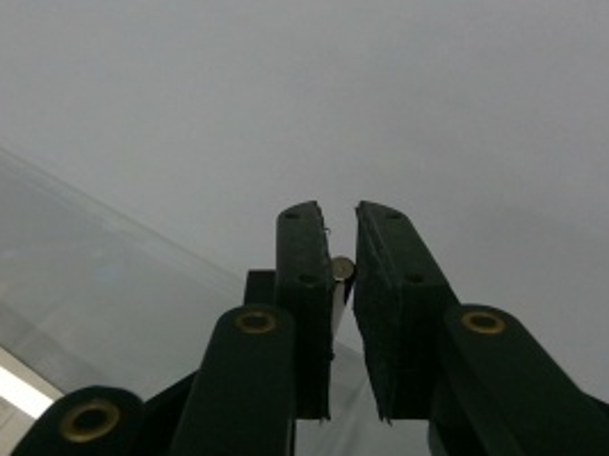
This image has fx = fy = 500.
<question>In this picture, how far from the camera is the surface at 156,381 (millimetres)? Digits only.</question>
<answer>150</answer>
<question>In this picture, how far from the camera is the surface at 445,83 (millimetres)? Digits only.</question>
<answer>185</answer>
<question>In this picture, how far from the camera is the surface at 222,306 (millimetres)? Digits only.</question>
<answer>158</answer>
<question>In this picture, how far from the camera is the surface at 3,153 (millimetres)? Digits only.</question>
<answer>182</answer>
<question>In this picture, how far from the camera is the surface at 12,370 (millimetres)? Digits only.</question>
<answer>153</answer>
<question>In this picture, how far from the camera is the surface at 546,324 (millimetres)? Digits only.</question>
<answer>152</answer>
